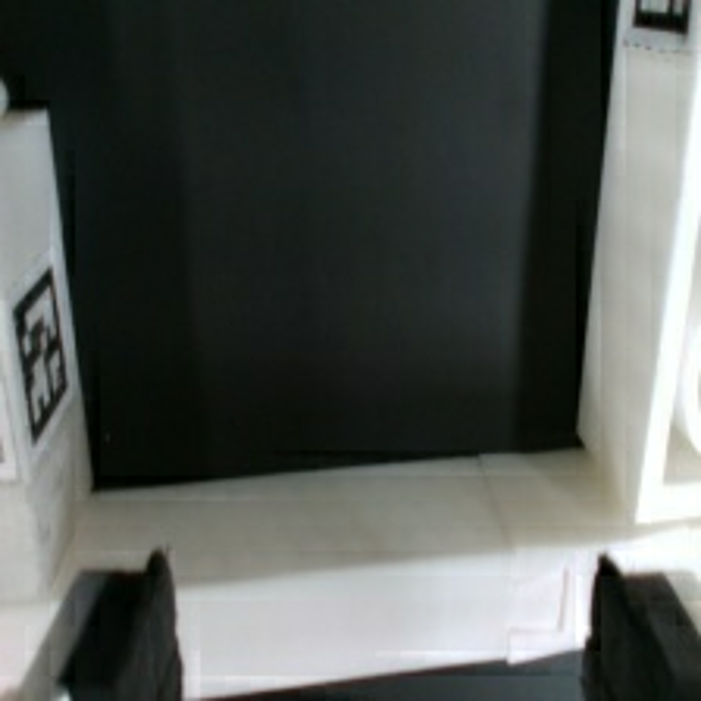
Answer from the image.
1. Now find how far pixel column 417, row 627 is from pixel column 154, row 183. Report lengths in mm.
98 mm
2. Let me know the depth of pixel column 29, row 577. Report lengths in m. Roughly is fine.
0.12 m
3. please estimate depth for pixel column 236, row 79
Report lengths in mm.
130 mm
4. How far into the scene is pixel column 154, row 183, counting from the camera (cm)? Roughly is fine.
13 cm
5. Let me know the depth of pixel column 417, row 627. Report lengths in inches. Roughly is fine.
5 in
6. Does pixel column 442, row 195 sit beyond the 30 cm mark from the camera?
no
